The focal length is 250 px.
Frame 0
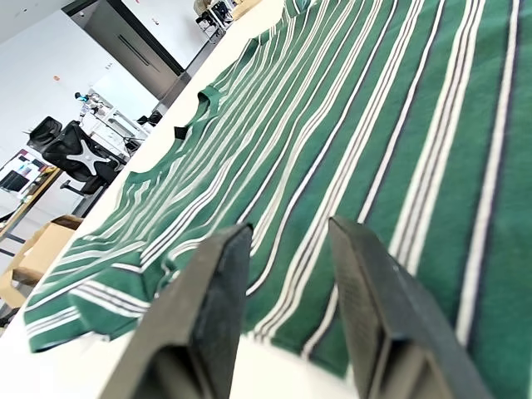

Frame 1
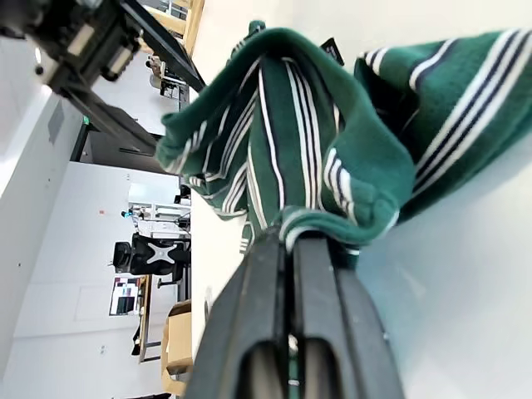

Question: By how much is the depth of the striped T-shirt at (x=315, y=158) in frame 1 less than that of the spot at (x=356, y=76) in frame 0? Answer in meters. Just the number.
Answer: 0.086

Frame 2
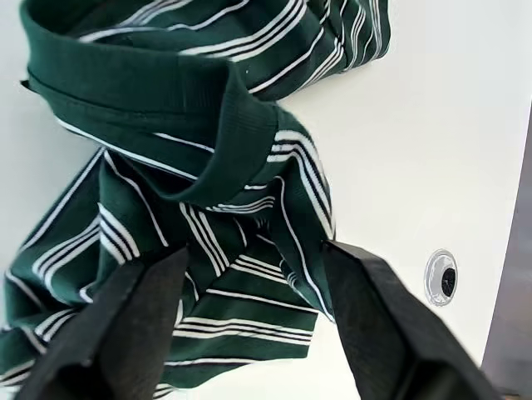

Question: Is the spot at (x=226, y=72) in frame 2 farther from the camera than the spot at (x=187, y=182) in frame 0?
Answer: no

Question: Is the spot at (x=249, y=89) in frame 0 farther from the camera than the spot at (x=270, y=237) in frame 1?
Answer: yes

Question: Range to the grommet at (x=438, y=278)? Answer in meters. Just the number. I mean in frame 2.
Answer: 0.269

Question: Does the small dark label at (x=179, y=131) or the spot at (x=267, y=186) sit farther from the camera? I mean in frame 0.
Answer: small dark label at (x=179, y=131)

